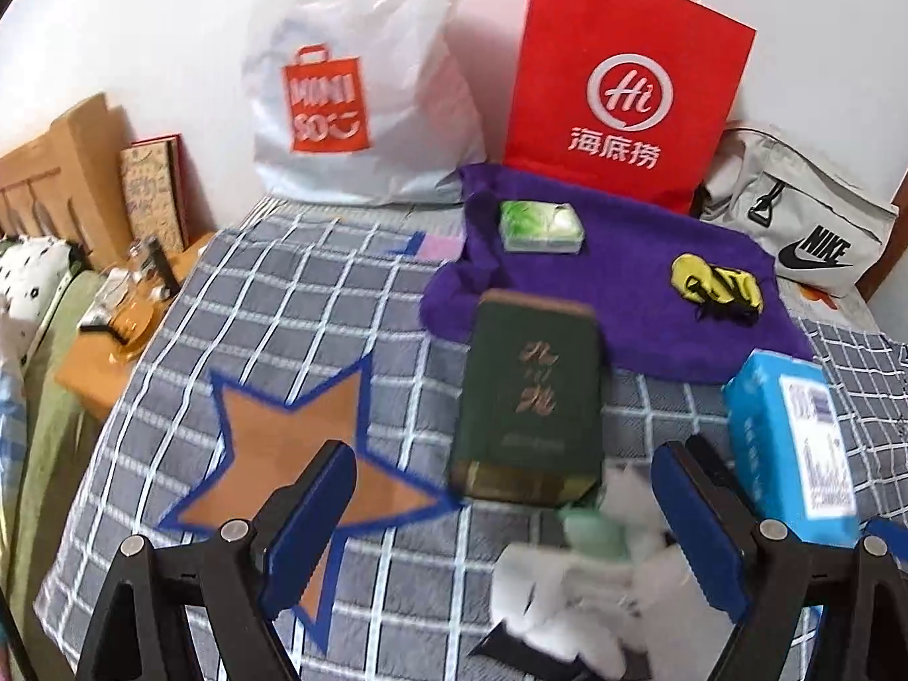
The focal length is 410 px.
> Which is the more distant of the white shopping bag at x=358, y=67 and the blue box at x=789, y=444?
The white shopping bag.
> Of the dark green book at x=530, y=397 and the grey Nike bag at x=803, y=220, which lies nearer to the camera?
The dark green book.
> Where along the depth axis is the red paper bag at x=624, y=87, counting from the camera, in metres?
0.331 m.
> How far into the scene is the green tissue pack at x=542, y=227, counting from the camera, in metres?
0.375 m.
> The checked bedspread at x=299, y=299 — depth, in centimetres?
30.7 cm.
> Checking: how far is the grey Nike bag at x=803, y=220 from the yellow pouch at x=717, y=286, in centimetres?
18.1 cm.
